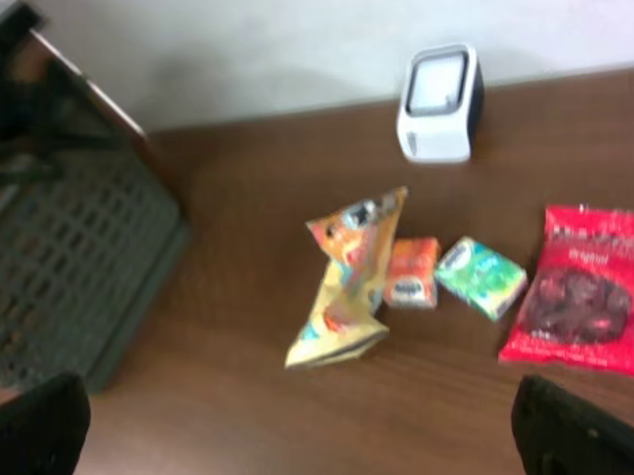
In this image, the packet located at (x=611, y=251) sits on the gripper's right.
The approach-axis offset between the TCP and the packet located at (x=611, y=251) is 27.5 centimeters.
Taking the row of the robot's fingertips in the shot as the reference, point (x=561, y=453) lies below it.
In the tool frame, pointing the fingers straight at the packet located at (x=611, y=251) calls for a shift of 27.5 centimeters to the right and 10.3 centimeters down.
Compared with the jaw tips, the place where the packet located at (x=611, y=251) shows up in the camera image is higher.
